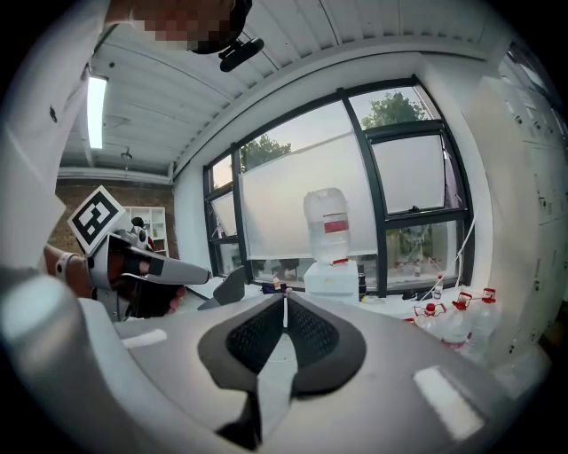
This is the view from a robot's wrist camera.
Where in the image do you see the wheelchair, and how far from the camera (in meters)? I can't spot any wheelchair.
Quick check: how far is the surface at (278, 105) from the surface at (244, 259)? [meters] Use a full sentence. The surface at (278, 105) and the surface at (244, 259) are 2.03 metres apart.
Point to the dispenser. (330, 280)
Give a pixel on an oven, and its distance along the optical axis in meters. I'd need a view that shows the oven, and this one doesn't.
